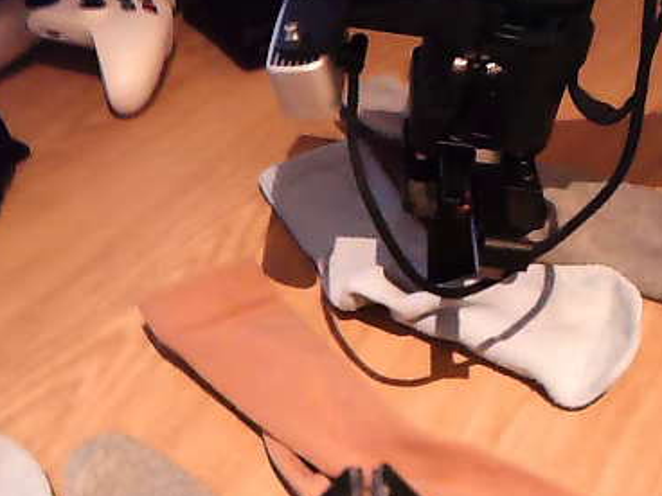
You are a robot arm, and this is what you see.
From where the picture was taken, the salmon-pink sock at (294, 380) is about 348 millimetres away.
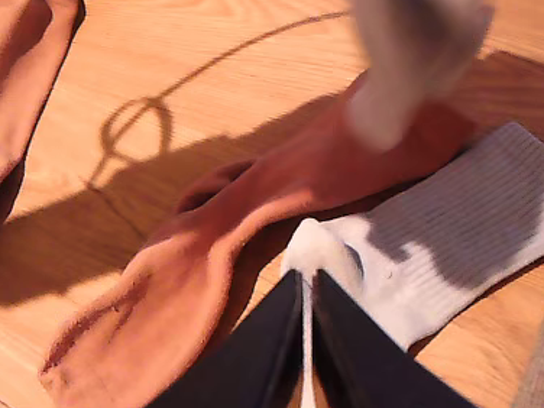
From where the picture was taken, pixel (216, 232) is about 334 millimetres away.
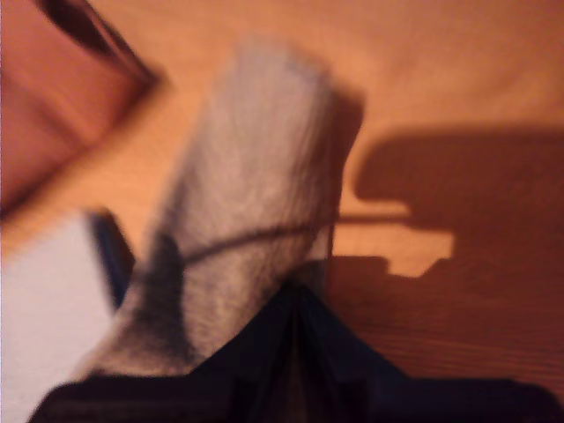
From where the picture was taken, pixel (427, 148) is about 150 millimetres away.
